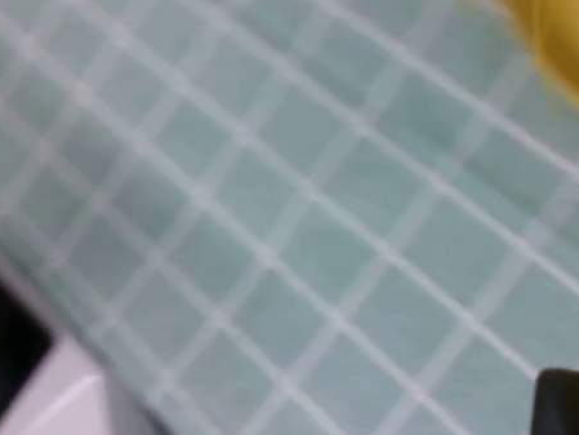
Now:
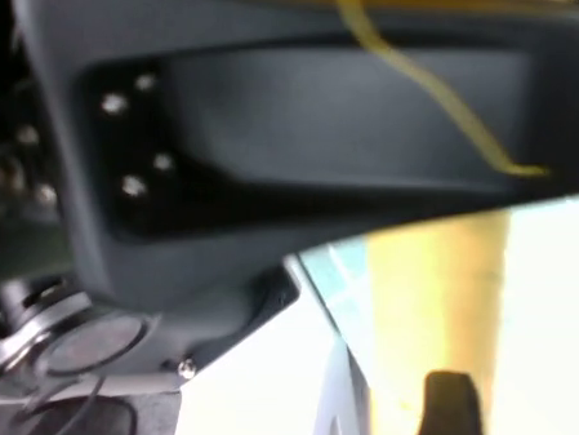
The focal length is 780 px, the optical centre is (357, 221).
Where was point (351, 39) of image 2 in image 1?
moved
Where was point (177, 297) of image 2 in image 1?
moved
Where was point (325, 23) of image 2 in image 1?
moved
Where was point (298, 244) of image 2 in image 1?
moved
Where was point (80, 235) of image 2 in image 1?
out of view
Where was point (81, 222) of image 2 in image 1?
out of view
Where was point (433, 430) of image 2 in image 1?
on the gripper
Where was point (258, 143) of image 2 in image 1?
out of view
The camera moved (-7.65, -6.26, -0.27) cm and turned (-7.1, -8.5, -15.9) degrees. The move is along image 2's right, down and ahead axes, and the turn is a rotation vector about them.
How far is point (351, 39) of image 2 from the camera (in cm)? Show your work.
Match in image 1: it moved, so can't triangulate
Estimated depth ≈ 9.5 cm
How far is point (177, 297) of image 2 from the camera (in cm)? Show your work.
Match in image 1: it moved, so can't triangulate
Estimated depth ≈ 10.8 cm
